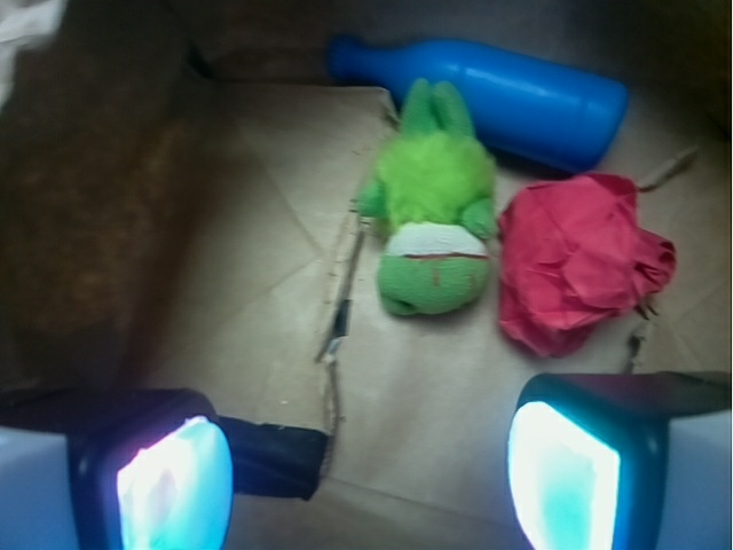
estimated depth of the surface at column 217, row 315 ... 16 cm
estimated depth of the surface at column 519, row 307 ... 12 cm
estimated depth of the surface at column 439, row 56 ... 15 cm
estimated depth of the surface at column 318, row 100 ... 17 cm
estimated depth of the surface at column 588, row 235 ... 11 cm
